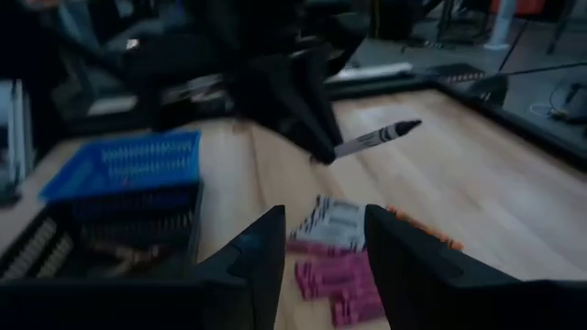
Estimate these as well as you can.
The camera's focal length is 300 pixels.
Operator: In 3D, how far are the fingertips from the black basket at pixel column 143, row 220?
Robot: around 0.269 m
Operator: In 3D, how far are the fingertips from the blue basket at pixel column 123, row 165?
Robot: around 0.375 m
